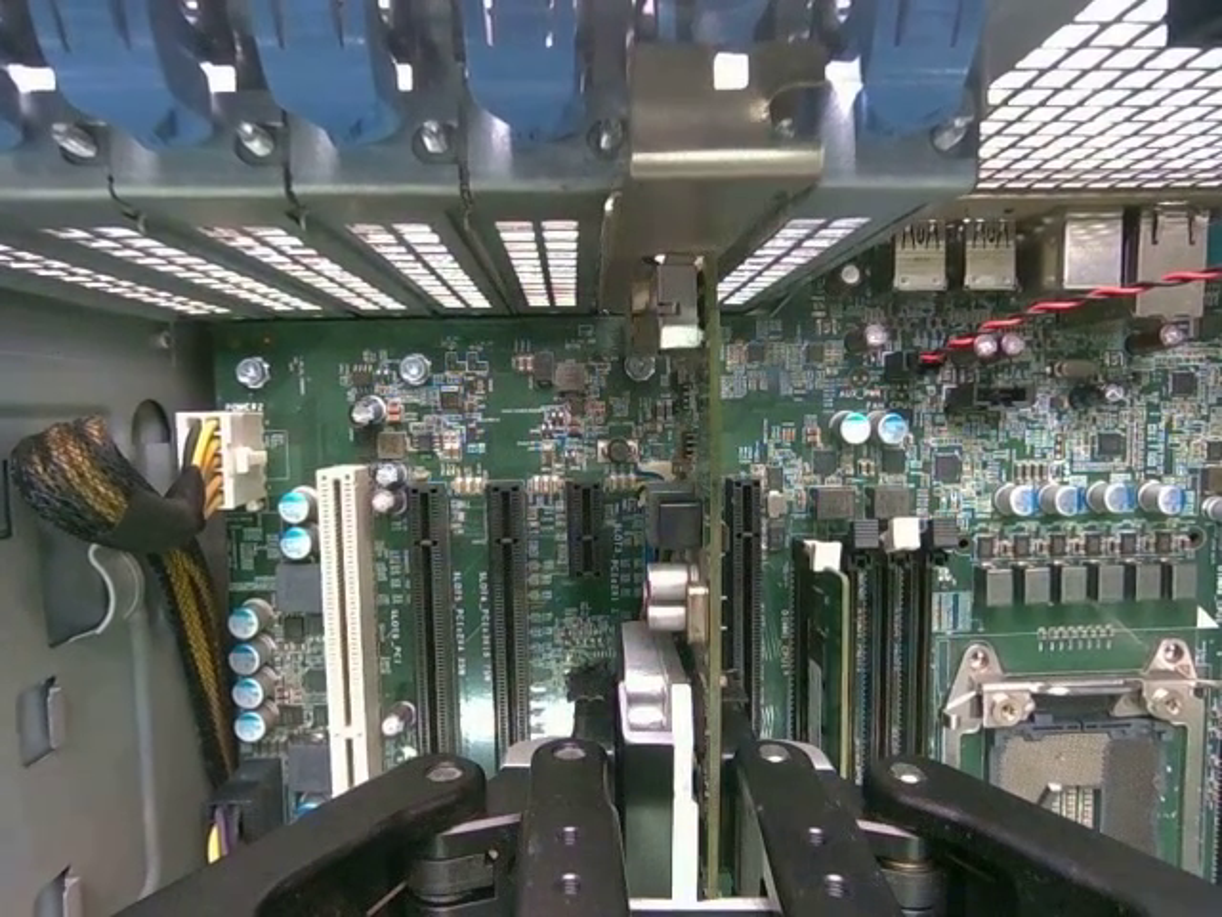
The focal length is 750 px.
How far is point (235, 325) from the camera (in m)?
0.194
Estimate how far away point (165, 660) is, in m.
0.182
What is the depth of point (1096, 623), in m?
0.207
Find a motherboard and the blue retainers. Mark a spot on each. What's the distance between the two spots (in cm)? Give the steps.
Motherboard: at (575, 423), depth ≈ 19.9 cm
Blue retainers: at (518, 58), depth ≈ 7.5 cm
Offset in the image plane ≈ 3.0 cm
Depth offset = 19.9 - 7.5 = 12.4 cm
Total distance = √(offset in the image plane² + depth offset²) = √(3.0² + 12.4²) = 12.8 cm
